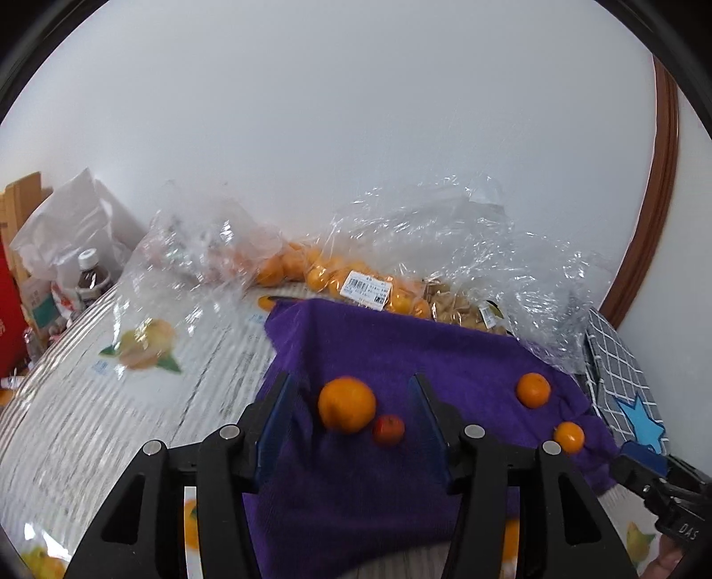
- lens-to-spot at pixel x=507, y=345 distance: 29.8 centimetres
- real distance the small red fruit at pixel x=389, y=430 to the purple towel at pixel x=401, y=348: 11.8 centimetres
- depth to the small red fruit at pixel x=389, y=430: 17.4 centimetres
